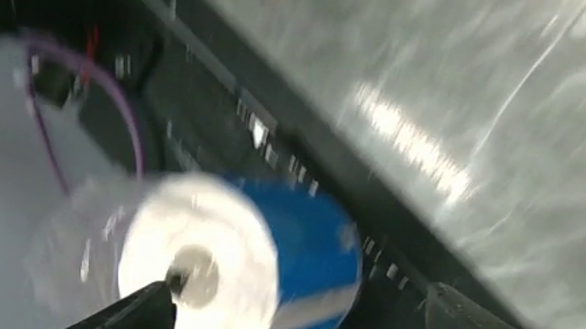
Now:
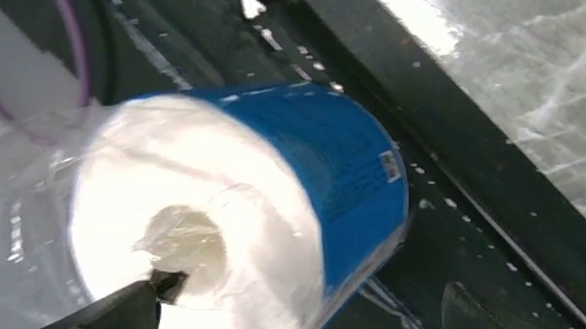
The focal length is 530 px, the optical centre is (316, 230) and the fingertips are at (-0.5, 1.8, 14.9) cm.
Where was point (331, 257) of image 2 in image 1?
[288, 278]
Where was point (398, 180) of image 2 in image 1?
[354, 249]
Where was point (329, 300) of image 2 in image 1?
[285, 307]
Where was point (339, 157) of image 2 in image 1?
[308, 223]
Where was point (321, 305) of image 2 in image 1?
[278, 308]
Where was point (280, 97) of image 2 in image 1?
[269, 187]
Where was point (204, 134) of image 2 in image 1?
[217, 200]
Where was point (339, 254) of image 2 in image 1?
[294, 278]
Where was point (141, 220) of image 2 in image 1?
[167, 257]
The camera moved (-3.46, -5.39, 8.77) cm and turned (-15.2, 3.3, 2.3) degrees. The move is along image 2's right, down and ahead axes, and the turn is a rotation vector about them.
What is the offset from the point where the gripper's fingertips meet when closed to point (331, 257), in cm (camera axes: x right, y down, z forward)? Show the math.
In image 1: (288, 278)
Lens distortion: small
Without the rotation = (288, 278) rotated by (15.2, -3.3, -2.3) degrees = (256, 138)
Shift in y = 138 - 257 = -119 px
Pixels from centre = 138 - 230 = -92 px
Depth = (focal length · move down - pixels from centre · move ahead) / shift = (530 · (-5.39) - (-92) · 8.77) / (-119) = (-2856.7 - (-806.84)) / (-119) = -2049.86 / (-119) = 17.2 cm
Right of the camera = (x - centre x) · depth / focal length = (331 - 316) · 17.2 / 530 = 0.5 cm
Down from the camera = (y - centre y) · depth / focal length = (257 - 230) · 17.2 / 530 = 0.9 cm
From the fingertips = (right, down, depth) - fingertips = (0.5, 0.9, 17.2) - (-0.5, 1.8, 14.9) = (1.0, -0.9, 2.3) cm
Is that point where the fingertips would close? no
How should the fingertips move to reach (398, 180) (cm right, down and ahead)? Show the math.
In image 1: (354, 249)
Lens distortion: small
Without the rotation = (354, 249) rotated by (15.2, -3.3, -2.3) degrees = (322, 105)
Shift in x = 322 - 398 = -76 px
Pixels from centre = 322 - 316 = 6 px
Depth = (focal length · move right - pixels from centre · move ahead) / shift = (530 · (-3.46) - 6 · 8.77) / (-76) = (-1833.8 - 52.62) / (-76) = -1886.42 / (-76) = 24.8 cm
Right of the camera = (x - centre x) · depth / focal length = (398 - 316) · 24.8 / 530 = 3.8 cm
Down from the camera = (y - centre y) · depth / focal length = (180 - 230) · 24.8 / 530 = -2.3 cm
From the fingertips = (right, down, depth) - fingertips = (3.8, -2.3, 24.8) - (-0.5, 1.8, 14.9) = (4.3, -4.1, 9.9) cm
Is that point where the fingertips would close? no
